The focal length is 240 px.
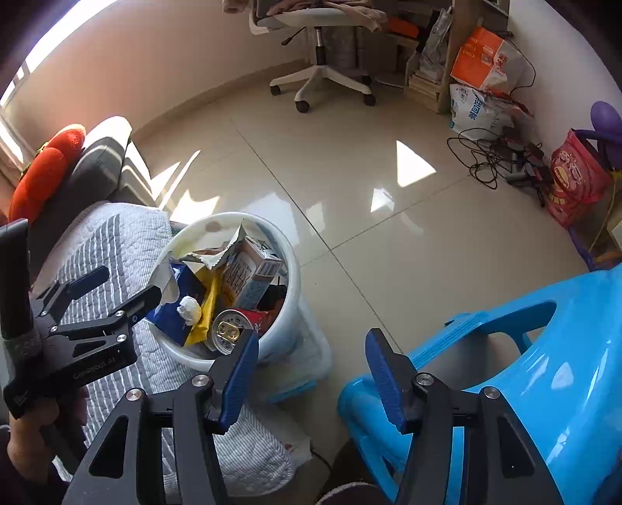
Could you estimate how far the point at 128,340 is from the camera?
10.9 cm

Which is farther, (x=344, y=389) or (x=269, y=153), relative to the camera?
(x=269, y=153)

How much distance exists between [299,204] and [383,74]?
1245mm

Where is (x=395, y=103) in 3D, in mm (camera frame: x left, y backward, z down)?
(-413, -913, -840)

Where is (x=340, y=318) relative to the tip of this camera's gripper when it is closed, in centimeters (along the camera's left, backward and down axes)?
(-6.2, -39.6, 6.5)

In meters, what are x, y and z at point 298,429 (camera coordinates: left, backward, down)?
(0.027, -0.407, 0.315)

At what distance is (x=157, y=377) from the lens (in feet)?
0.763

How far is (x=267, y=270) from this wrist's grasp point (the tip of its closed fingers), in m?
0.143

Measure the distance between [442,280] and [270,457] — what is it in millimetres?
529

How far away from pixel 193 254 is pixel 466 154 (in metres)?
0.994

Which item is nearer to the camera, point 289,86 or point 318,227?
point 318,227

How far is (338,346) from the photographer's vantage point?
499mm

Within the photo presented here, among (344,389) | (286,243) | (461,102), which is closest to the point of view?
(286,243)

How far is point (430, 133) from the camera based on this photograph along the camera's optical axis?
0.789 meters

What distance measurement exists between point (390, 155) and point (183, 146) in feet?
3.094

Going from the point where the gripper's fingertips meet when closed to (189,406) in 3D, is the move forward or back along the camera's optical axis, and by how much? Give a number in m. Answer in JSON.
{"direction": "back", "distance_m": 0.069}

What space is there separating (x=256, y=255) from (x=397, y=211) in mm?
505

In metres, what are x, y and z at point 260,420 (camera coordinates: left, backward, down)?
(0.066, -0.259, 0.187)

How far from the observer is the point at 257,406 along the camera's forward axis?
340 millimetres

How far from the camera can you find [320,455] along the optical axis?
1.313ft

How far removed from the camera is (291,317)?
0.223 m

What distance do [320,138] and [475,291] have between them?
0.744m

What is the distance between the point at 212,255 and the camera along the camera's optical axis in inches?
9.75

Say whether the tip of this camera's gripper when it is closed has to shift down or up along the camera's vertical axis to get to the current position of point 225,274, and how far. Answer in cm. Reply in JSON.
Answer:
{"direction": "up", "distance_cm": 3.4}

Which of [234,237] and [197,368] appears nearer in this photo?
[197,368]

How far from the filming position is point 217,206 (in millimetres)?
710

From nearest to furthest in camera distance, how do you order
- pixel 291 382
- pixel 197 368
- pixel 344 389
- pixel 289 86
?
pixel 197 368, pixel 291 382, pixel 344 389, pixel 289 86
